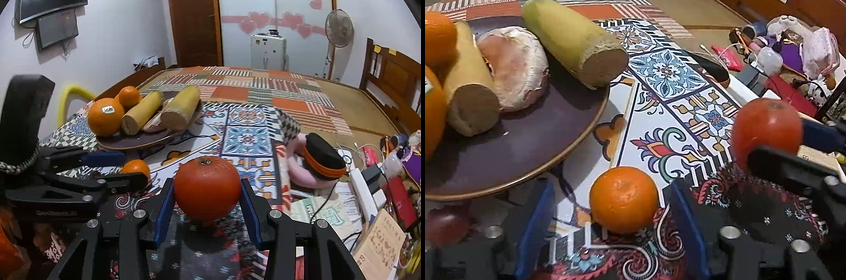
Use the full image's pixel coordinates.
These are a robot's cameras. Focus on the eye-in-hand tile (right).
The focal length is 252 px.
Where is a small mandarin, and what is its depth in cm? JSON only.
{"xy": [623, 198], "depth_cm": 10.9}
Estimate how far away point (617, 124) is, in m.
0.18
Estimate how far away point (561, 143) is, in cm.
13.1
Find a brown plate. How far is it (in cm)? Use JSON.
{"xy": [531, 159], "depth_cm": 12.4}
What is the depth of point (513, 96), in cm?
14.9
